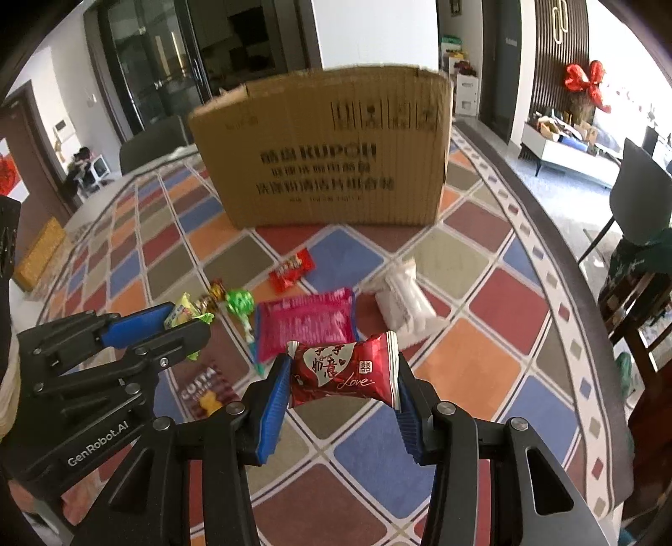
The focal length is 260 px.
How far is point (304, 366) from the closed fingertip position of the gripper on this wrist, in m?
0.033

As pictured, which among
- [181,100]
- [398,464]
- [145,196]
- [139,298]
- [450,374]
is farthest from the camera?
[181,100]

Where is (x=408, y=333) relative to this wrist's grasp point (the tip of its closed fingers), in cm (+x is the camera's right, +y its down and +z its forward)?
(4.6, -0.7, 4.0)

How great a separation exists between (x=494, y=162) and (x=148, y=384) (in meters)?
0.481

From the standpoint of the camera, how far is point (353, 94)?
15.0 centimetres

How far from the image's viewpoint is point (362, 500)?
0.120 m

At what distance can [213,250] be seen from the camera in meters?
0.274

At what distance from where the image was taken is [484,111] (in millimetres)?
2311

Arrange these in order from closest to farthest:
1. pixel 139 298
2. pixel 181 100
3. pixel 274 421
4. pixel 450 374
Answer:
pixel 274 421, pixel 450 374, pixel 139 298, pixel 181 100

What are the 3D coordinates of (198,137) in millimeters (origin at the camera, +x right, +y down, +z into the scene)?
(-131, -141, 184)

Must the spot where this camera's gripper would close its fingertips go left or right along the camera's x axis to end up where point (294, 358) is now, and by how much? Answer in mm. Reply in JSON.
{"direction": "left", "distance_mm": 21}

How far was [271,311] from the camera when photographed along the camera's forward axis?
199mm

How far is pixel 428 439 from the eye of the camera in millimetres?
63

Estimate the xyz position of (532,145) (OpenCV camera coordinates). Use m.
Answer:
(1.627, -1.210, 1.474)

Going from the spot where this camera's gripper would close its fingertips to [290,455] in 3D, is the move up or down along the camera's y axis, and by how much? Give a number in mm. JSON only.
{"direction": "down", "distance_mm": 73}

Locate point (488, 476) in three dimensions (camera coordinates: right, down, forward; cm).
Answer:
(9.6, 12.1, 11.4)

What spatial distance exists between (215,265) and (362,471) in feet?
0.786

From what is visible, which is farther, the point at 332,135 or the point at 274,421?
the point at 332,135

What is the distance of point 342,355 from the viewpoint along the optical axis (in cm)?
9.5

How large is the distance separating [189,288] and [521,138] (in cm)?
274.5

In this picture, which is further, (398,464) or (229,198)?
(229,198)

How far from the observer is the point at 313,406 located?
0.536 feet

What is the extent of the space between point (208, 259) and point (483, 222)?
0.312 meters

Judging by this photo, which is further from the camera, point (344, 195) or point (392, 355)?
point (344, 195)

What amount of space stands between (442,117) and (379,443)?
23.5 cm

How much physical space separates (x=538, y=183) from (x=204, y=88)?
8.218 ft

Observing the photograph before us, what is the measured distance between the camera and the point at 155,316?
5.26 inches
